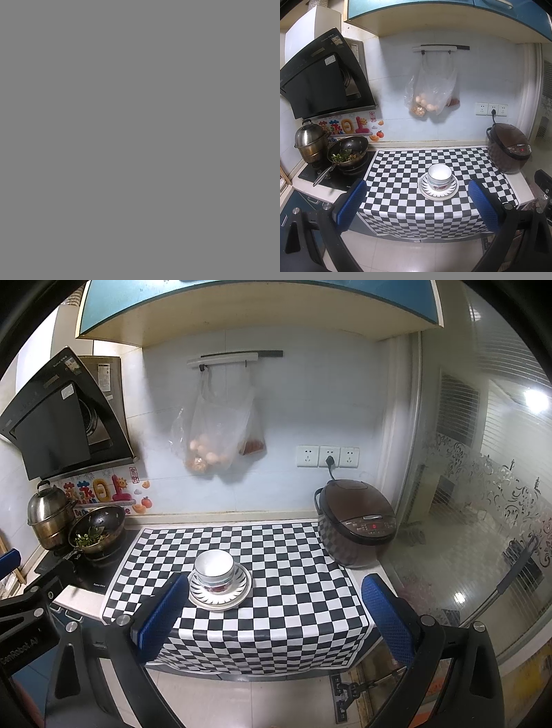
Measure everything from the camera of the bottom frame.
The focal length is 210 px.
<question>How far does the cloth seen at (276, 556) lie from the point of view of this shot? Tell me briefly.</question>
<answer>From the viewpoint of this photo, the cloth seen at (276, 556) is 852 mm away.</answer>
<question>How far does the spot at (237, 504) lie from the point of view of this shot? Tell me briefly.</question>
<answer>From the viewpoint of this photo, the spot at (237, 504) is 1021 mm away.</answer>
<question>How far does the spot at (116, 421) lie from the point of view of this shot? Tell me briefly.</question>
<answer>From the viewpoint of this photo, the spot at (116, 421) is 600 mm away.</answer>
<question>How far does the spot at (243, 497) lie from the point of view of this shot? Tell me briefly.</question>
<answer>From the viewpoint of this photo, the spot at (243, 497) is 1001 mm away.</answer>
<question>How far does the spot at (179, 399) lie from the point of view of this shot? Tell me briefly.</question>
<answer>From the viewpoint of this photo, the spot at (179, 399) is 719 mm away.</answer>
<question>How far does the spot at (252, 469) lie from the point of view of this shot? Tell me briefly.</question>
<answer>From the viewpoint of this photo, the spot at (252, 469) is 922 mm away.</answer>
